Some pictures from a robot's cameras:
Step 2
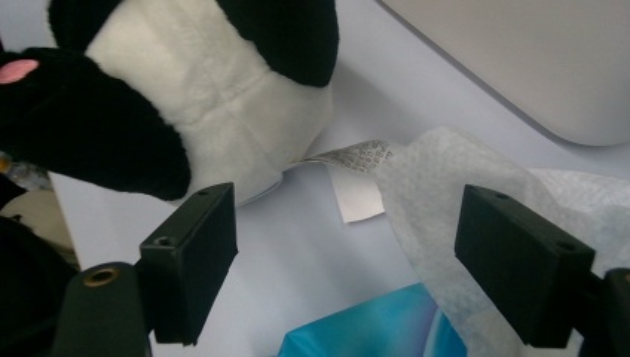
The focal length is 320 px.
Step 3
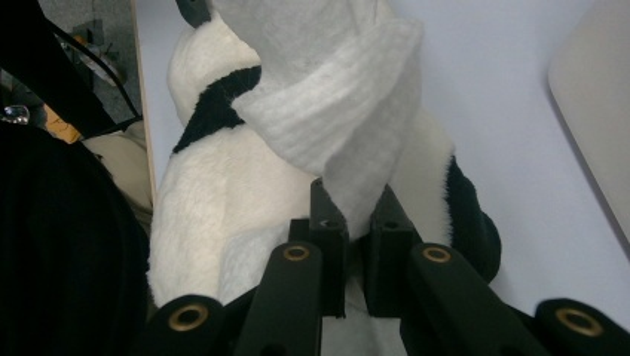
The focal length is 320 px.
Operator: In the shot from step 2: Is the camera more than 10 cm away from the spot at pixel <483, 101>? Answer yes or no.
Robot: yes
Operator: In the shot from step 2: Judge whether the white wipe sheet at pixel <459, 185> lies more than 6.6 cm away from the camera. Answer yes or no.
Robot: yes
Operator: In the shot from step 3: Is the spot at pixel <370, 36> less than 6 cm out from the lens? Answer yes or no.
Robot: no
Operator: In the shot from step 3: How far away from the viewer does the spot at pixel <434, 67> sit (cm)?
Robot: 26.0 cm
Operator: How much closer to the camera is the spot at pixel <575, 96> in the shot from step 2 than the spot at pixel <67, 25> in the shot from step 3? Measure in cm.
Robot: 113.1 cm
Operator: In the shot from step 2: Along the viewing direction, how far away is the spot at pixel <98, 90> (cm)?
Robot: 12.5 cm
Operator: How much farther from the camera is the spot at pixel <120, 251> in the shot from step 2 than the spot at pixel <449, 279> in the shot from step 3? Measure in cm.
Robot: 15.4 cm
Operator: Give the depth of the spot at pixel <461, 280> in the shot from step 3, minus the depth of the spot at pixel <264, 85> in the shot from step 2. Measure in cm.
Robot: -9.2 cm
